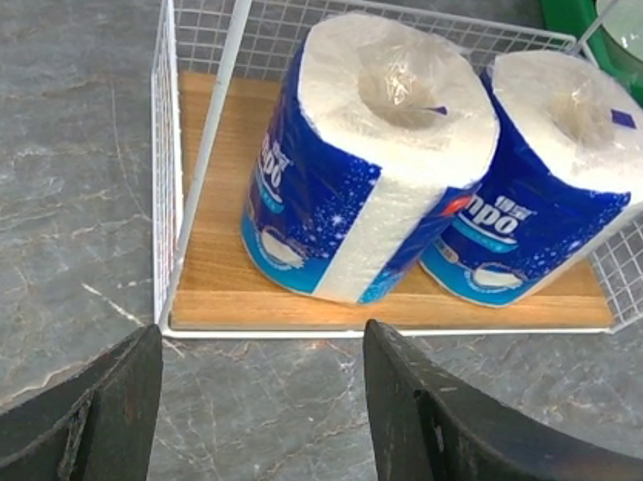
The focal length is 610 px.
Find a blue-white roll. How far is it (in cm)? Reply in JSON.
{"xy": [381, 131], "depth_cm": 26.0}
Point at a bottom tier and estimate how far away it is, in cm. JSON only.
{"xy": [224, 296], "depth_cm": 33.1}
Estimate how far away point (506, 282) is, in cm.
34.6
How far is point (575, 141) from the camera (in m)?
0.296
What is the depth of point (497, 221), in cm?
31.5
